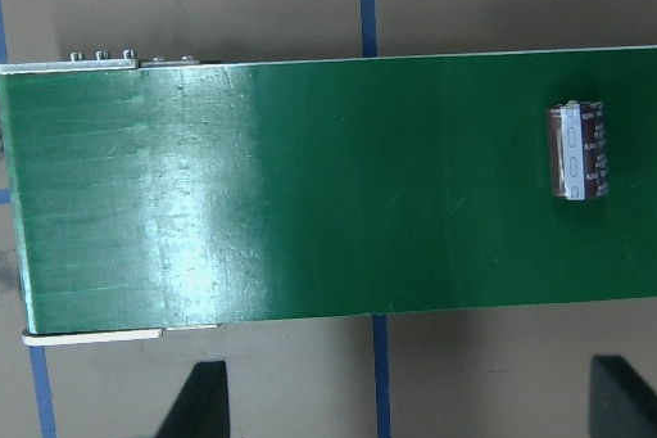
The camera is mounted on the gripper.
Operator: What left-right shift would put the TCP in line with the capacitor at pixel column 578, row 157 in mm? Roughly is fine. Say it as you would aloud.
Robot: right: one hundred eleven millimetres
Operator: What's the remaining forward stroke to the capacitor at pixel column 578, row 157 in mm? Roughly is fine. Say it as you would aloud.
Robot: one hundred seventy-eight millimetres
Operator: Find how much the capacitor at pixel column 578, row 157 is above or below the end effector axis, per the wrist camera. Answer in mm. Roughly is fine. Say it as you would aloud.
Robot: up: forty millimetres
